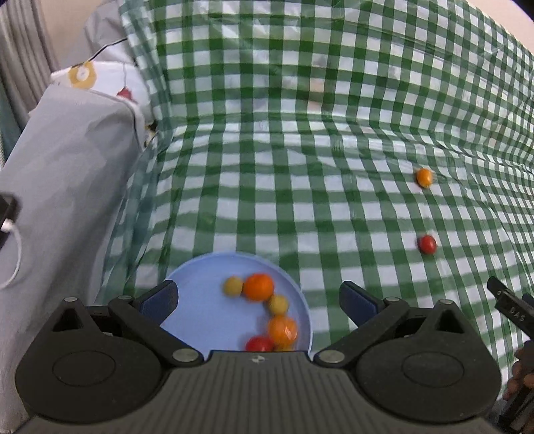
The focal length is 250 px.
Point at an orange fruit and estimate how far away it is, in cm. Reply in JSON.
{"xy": [258, 288], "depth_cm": 29.4}
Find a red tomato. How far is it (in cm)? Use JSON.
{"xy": [258, 344], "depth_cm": 25.8}
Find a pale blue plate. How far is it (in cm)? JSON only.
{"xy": [208, 320], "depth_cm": 28.9}
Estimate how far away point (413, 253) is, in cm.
35.3
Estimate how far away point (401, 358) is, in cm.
5.3
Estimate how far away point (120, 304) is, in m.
0.08
